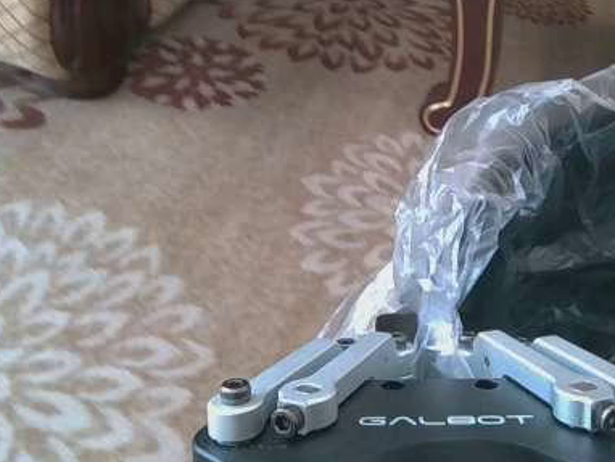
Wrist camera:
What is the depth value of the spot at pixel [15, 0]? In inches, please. 31.2 in
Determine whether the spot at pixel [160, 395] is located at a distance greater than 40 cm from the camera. yes
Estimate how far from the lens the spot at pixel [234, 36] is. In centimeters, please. 111.9 cm
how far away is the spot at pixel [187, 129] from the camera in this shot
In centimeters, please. 92.0 cm
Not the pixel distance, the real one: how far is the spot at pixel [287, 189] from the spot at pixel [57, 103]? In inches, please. 14.0 in
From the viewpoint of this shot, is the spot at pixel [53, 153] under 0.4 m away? no
